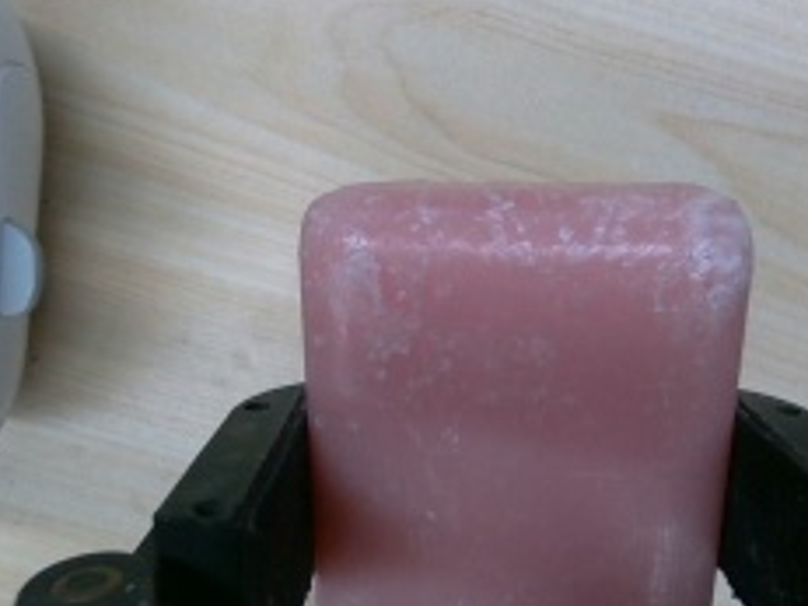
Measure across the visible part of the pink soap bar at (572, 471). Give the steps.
Actual size: about 4.5 cm
Edges: (313, 468), (722, 473)
Size in the image = sqrt((722 - 313)^2 + (473 - 468)^2) = 409 px
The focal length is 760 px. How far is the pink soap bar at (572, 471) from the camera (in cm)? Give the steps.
Distance from the camera = focal length * actual size / size in the image = 760 * 4.5 / 409 = 8.4 cm
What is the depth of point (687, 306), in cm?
7.7
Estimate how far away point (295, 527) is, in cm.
8.3
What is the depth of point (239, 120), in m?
0.191
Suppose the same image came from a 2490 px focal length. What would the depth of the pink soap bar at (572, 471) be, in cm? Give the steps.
Distance from the camera = focal length * actual size / size in the image = 2490 * 4.5 / 409 = 27.4 cm
